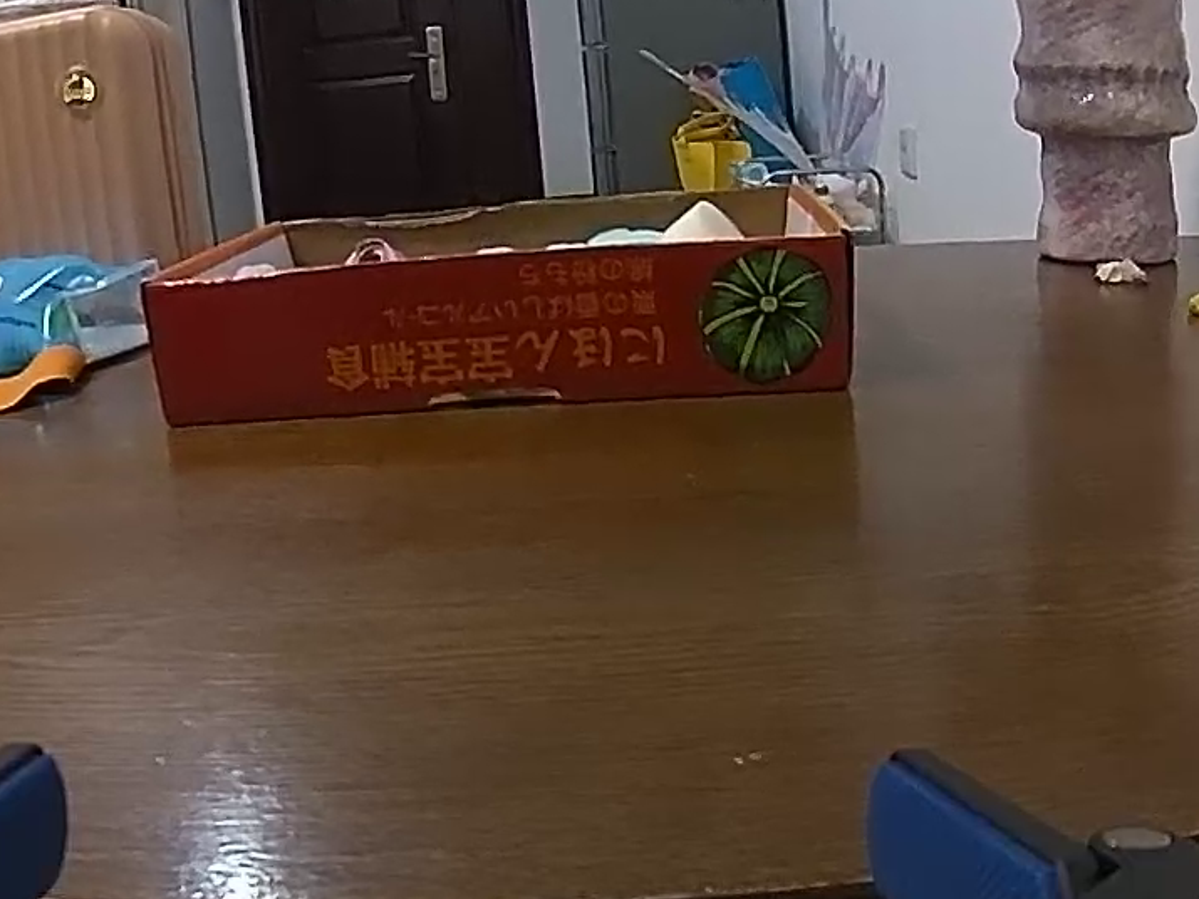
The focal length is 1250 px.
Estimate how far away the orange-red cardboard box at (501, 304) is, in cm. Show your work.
Real size ≈ 32.2 cm
Endpoints: (147, 324), (851, 286)
Apparent size = √((851 - 147)² + (324 - 286)²) = 705 px
Distance = focal length × real size / apparent size = 1250 × 32.2 / 705 = 57.1 cm
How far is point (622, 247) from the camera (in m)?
0.532
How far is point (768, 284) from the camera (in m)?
0.528
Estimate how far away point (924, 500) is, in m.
0.405
